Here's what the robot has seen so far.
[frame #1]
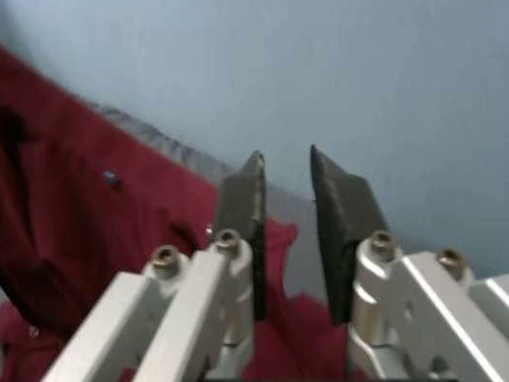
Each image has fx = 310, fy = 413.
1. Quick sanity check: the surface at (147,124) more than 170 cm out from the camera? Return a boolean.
False
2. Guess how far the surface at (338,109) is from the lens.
Approximately 55.4 cm
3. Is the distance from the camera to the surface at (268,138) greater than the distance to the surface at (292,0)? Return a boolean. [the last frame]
True
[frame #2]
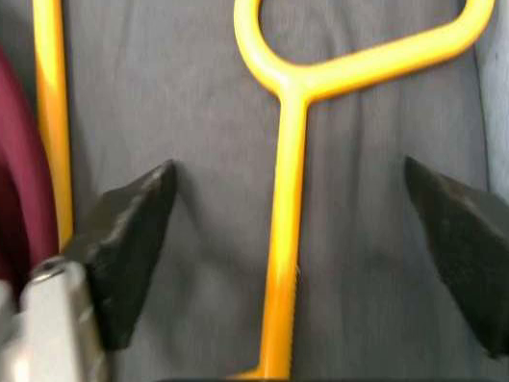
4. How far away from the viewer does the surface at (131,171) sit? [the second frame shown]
Approximately 14.9 cm
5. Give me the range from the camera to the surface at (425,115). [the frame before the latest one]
Approximately 47.3 cm
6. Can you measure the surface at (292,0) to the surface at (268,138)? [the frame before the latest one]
Approximately 21.8 cm
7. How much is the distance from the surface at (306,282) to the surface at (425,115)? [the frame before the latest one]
Approximately 27.2 cm
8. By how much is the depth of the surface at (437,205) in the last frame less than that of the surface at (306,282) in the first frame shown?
41.0 cm
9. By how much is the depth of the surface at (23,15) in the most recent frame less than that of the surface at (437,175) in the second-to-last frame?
34.2 cm
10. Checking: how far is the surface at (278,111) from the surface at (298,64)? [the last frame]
Approximately 1.9 cm
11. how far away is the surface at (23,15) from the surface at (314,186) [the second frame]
Approximately 15.6 cm
